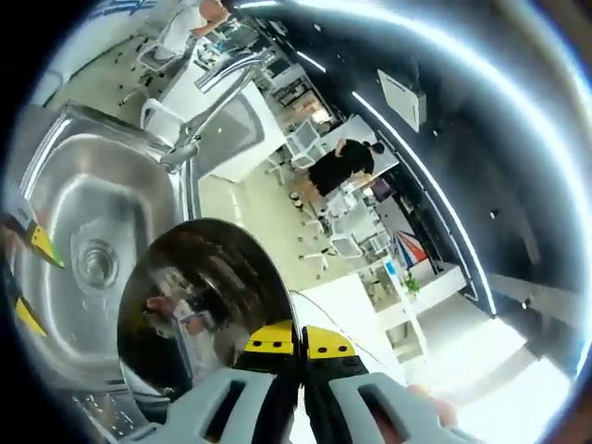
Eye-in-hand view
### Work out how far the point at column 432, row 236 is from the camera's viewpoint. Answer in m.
3.907 m

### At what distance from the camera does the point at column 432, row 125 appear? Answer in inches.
84.5 in

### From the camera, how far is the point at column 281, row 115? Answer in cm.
465.9 cm

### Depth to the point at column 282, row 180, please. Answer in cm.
316.4 cm

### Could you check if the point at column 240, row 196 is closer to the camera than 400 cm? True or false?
True

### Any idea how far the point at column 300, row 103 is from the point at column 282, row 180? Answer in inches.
115.2 in

